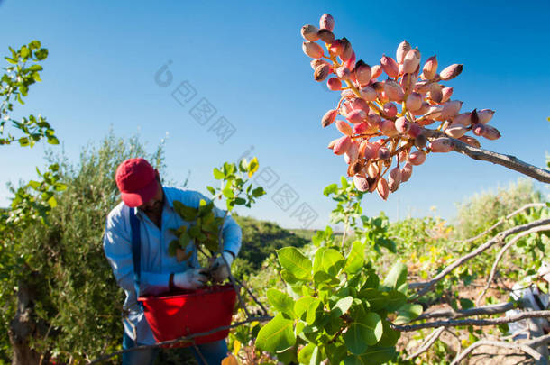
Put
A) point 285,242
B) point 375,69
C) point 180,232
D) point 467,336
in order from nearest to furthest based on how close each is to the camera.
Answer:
point 375,69 → point 180,232 → point 467,336 → point 285,242

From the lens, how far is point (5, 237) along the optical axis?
2795 mm

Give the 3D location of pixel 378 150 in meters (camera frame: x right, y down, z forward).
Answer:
(0.15, -0.05, 0.48)

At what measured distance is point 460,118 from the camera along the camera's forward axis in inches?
18.0

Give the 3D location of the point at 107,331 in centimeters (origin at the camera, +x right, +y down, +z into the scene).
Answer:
(-183, 163, 366)

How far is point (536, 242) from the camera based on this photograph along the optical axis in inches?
62.3

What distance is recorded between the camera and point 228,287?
1619mm

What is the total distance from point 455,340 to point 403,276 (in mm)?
2152

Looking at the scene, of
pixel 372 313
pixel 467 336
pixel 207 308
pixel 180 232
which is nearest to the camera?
pixel 372 313

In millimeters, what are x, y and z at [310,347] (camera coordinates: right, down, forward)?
(76, 353, 714)

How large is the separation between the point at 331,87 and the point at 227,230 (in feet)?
6.04

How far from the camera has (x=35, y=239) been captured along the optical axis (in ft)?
12.2

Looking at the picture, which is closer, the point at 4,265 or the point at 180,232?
the point at 180,232

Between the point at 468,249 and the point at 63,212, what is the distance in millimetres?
4103

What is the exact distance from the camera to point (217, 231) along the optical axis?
6.21ft

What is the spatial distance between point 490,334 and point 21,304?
14.6ft

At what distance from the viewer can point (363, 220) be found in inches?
73.7

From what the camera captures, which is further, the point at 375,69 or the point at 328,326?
the point at 328,326

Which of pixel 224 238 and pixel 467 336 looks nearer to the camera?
pixel 224 238

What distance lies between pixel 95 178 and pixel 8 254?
1.47 m

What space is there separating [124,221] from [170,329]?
0.92 metres

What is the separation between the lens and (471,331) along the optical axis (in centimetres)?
178

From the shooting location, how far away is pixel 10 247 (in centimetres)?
346
